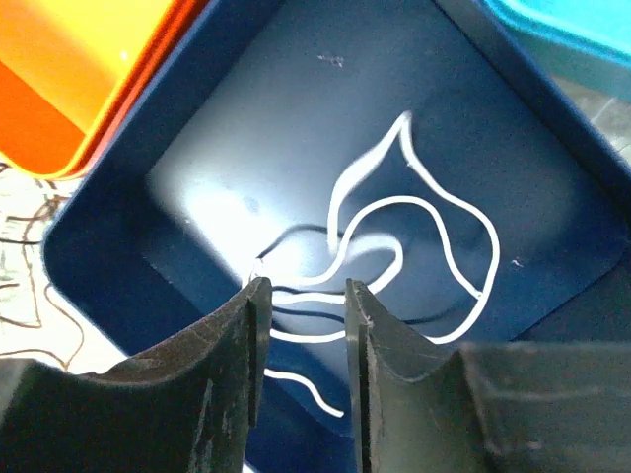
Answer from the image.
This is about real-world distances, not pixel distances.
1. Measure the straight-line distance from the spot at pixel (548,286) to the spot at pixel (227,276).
15.6 cm
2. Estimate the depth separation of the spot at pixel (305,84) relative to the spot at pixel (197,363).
11.5 cm
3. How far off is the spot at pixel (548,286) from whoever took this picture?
19.4 cm
